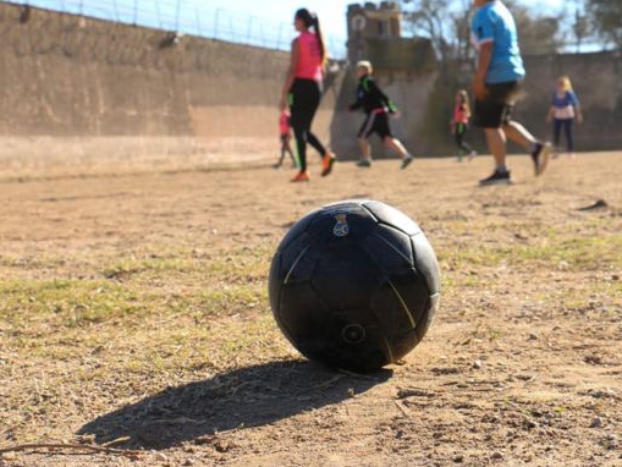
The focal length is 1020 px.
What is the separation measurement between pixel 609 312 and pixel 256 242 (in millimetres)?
3552

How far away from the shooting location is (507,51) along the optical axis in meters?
10.9

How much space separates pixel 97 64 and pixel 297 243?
25.0 m

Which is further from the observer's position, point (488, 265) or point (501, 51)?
point (501, 51)

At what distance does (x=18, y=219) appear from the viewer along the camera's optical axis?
427 inches

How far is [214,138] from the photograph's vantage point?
108 feet

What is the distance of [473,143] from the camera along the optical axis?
4706 centimetres

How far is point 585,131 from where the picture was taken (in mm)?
44716

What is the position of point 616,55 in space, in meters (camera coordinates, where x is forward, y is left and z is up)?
(44.54, -13.33, 7.76)

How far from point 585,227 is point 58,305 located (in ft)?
14.1

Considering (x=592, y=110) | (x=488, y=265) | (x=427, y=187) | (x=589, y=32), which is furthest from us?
(x=589, y=32)

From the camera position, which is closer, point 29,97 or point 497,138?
point 497,138

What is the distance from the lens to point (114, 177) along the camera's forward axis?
22.8 m

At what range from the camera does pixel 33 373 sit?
4.04 m

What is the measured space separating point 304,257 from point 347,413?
649mm

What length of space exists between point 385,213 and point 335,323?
19.1 inches

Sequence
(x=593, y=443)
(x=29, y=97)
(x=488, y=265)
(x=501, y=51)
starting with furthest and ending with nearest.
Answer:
1. (x=29, y=97)
2. (x=501, y=51)
3. (x=488, y=265)
4. (x=593, y=443)

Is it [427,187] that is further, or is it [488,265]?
[427,187]

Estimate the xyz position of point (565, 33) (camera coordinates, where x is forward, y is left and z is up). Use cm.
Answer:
(5939, -1479, 1162)

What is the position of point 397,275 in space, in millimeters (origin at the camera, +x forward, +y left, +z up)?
(3678, -312, -152)

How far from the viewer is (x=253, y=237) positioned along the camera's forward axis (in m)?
8.10

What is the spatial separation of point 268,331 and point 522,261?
2376mm

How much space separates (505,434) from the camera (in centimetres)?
301
